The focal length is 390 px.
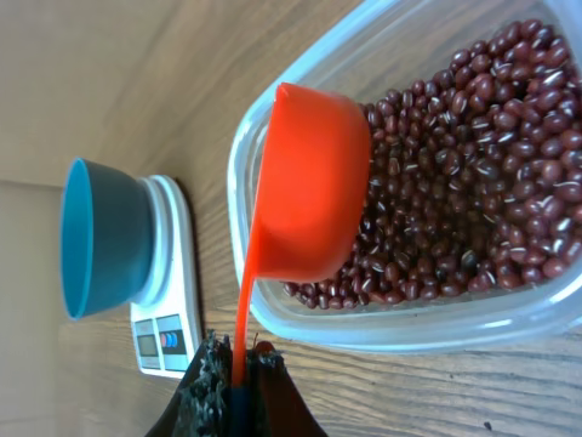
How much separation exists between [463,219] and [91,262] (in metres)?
0.293

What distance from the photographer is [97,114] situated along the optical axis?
27.57 inches

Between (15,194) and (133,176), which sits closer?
(133,176)

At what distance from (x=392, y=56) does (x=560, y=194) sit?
13.1 cm

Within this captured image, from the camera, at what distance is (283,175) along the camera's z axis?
0.106m

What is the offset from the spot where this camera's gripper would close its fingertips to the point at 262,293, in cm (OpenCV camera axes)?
(-0.4, 0.2, 9.6)

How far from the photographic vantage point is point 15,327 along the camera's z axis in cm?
92.7

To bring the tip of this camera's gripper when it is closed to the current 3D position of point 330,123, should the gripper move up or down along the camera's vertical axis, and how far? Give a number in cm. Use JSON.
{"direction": "up", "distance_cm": 6.1}

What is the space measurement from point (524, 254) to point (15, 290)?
3.742ft

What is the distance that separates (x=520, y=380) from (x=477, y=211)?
0.241 feet

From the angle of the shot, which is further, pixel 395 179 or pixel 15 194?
pixel 15 194

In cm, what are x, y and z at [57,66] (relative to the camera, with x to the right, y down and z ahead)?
(-35.2, -23.0, 55.5)

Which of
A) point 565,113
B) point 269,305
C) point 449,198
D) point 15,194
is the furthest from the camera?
point 15,194

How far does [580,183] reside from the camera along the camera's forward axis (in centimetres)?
12.4

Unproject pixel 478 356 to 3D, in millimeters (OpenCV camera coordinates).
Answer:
(82, 61, 182)

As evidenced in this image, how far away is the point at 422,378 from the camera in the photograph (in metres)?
0.201

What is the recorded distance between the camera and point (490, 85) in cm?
15.0

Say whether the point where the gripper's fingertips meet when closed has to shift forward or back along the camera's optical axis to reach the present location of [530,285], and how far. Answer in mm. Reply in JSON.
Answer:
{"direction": "forward", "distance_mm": 38}

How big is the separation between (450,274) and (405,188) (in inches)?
1.60

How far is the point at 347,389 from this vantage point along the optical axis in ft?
0.776

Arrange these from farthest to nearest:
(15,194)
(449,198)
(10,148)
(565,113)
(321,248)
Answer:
(15,194)
(10,148)
(449,198)
(565,113)
(321,248)

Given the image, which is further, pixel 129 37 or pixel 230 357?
pixel 129 37

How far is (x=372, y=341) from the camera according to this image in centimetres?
13.9

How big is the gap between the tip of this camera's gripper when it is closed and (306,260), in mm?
31

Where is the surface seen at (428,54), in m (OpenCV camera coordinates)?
(0.069, -0.084, 0.208)

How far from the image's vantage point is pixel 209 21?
40.4cm

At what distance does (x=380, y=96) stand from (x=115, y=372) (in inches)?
22.33
